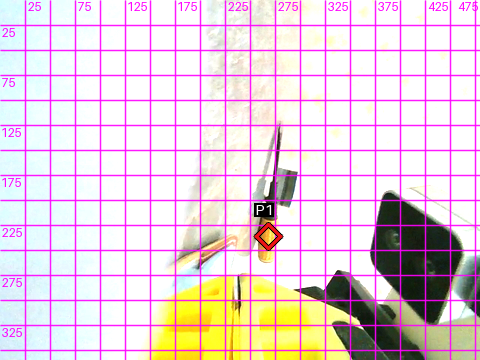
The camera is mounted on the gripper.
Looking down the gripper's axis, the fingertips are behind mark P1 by 19.8 centimeters.
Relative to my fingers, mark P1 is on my right.
